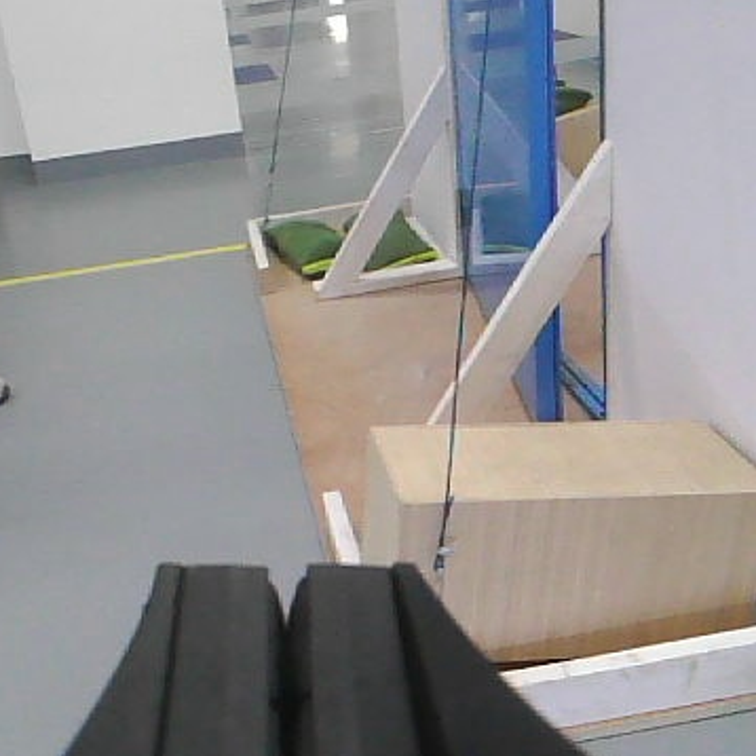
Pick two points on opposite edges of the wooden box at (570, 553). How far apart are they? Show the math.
Real size ≈ 30.6 cm
Edge pixels: (568, 424), (572, 656)
Size in pixels = √((572 - 568)² + (656 - 424)²) = 232 px
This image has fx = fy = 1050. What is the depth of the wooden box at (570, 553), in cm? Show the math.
Distance = focal length × real size / size in pixels = 1050 × 30.6 / 232 = 138.5 cm
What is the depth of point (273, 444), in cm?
215.9
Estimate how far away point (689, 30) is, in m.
1.385
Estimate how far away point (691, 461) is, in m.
1.366
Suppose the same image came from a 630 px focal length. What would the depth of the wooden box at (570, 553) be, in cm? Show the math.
Distance = focal length × real size / size in pixels = 630 × 30.6 / 232 = 83.1 cm
